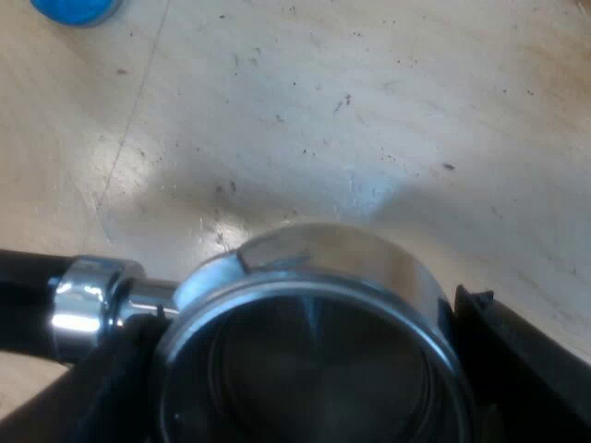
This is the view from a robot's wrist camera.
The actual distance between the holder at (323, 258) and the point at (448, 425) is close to 0.040 m.
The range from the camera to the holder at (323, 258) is 0.108 m.
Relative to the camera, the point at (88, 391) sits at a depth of 0.082 m.
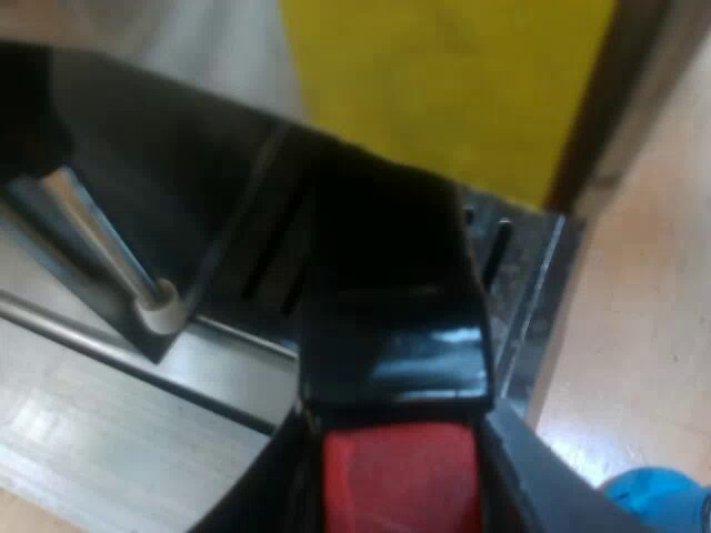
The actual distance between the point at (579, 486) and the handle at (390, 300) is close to 0.033 m.
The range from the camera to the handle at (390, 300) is 0.092 m.
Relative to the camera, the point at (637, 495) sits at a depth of 0.254 m.
